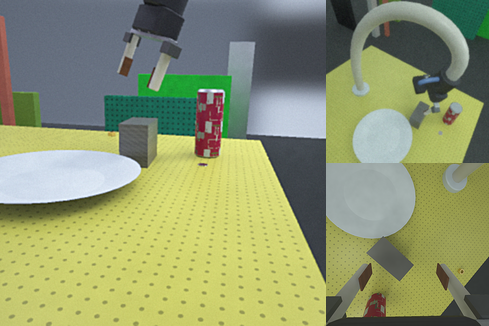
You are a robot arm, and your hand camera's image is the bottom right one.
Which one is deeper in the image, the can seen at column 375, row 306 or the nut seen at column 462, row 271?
the nut
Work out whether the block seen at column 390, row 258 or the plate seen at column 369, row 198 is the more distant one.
the plate
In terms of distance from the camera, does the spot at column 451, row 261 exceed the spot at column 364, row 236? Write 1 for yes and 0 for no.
1
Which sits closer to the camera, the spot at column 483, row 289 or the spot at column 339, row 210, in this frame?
the spot at column 339, row 210
